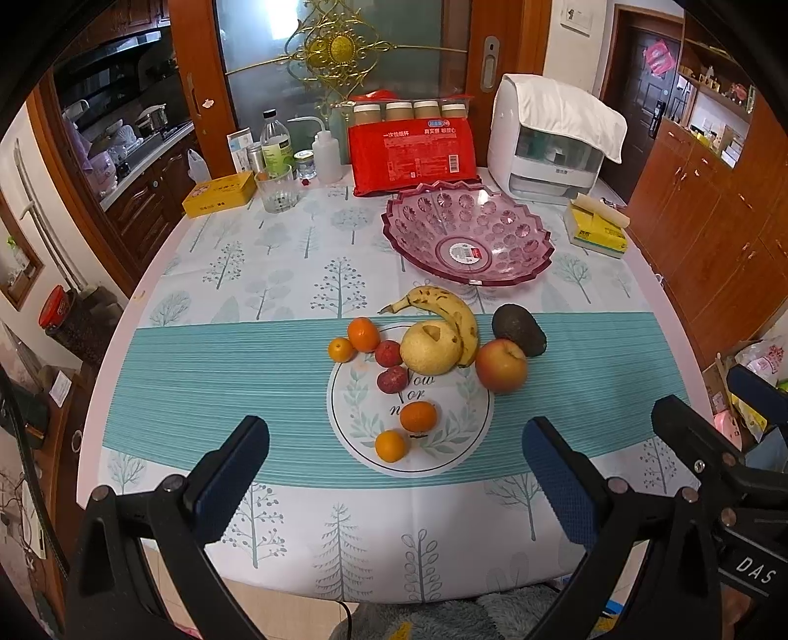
Question: Answer farther or closer: relative to the camera, which way must the yellow pear move to reach the yellow box at <228, 192>?
Answer: farther

Question: When the yellow box at <228, 192> is moved to the banana, is the motion up or down in the image?
Answer: down

Question: Does moving the red apple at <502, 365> to where the yellow box at <228, 192> is mean moving it farther from the camera or closer to the camera?
Answer: farther

Question: The red package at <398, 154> doesn't move, so does the yellow pear have to travel farther from the camera or closer to the camera to get to it?
Answer: farther

Question: Is the yellow pear too wide for gripper fingers that max out at 10 cm? Yes or no?
Answer: No.

Question: To get the red package onto the red apple, is the required image direction down or up?
Answer: down

